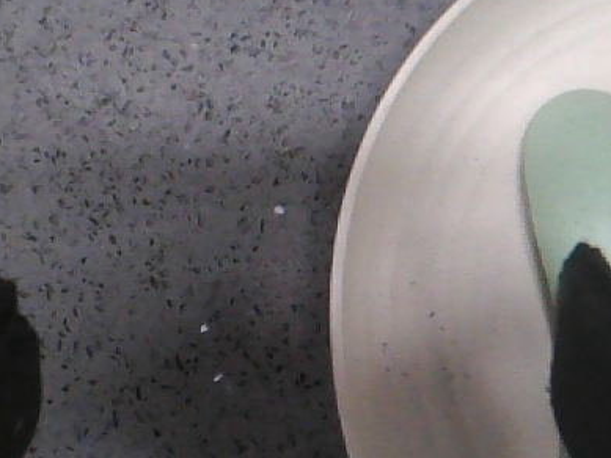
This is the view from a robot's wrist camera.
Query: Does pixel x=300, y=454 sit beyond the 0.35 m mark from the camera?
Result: No.
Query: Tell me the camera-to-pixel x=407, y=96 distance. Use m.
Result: ~0.19 m.
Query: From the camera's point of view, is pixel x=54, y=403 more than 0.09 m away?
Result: Yes.
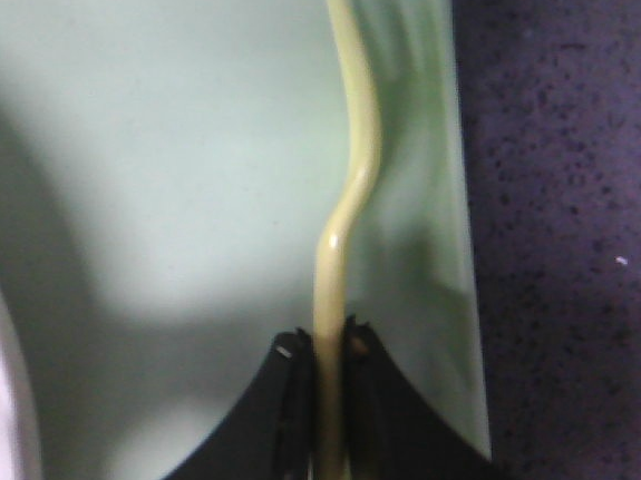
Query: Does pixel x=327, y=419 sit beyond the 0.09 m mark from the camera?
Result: Yes.
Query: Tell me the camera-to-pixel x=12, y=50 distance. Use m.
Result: ~0.13 m.
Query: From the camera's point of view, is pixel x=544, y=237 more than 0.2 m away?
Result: No.
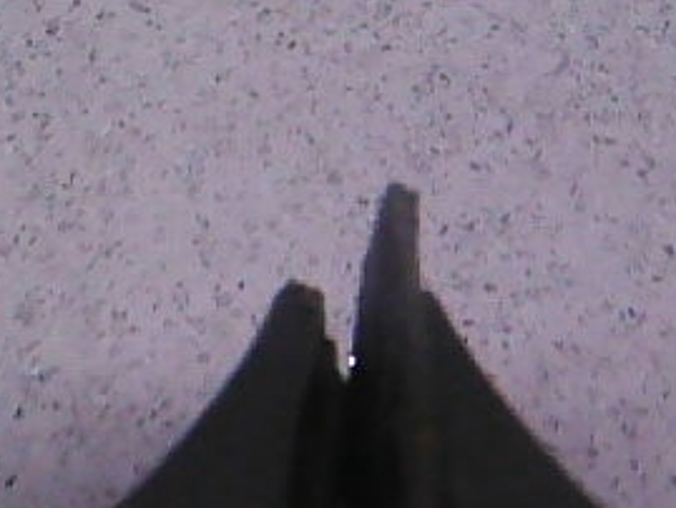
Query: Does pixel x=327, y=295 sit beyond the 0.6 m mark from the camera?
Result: No.
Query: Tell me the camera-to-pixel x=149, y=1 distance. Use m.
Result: ~0.33 m.
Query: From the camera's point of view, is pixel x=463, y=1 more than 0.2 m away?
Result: Yes.
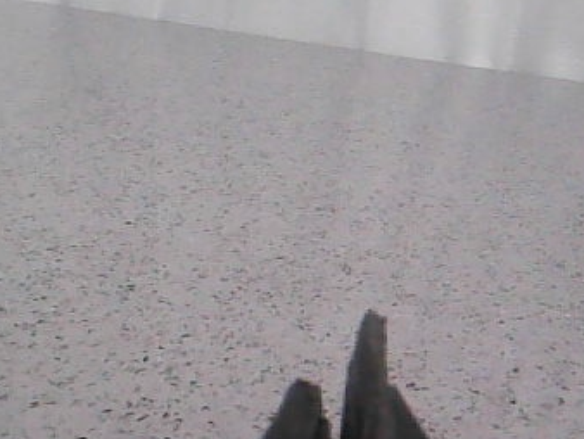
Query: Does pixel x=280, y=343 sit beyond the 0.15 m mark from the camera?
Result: Yes.
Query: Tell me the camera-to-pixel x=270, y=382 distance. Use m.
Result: ~0.27 m.
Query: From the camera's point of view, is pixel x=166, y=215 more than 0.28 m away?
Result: Yes.
